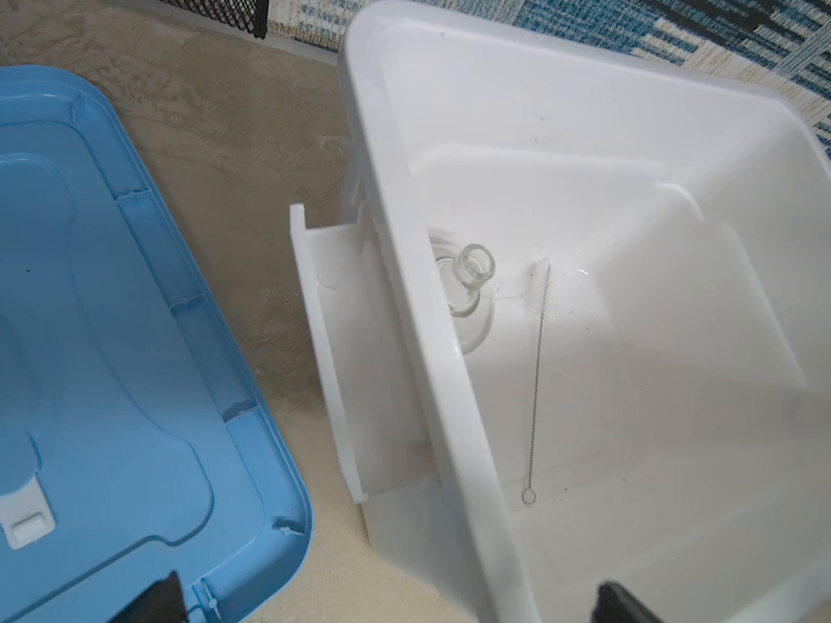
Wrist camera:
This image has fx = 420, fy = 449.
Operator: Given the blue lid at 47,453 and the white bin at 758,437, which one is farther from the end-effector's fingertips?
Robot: The white bin.
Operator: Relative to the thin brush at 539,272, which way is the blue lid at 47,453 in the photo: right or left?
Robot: Left.
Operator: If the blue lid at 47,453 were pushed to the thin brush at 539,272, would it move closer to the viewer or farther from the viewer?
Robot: Farther.
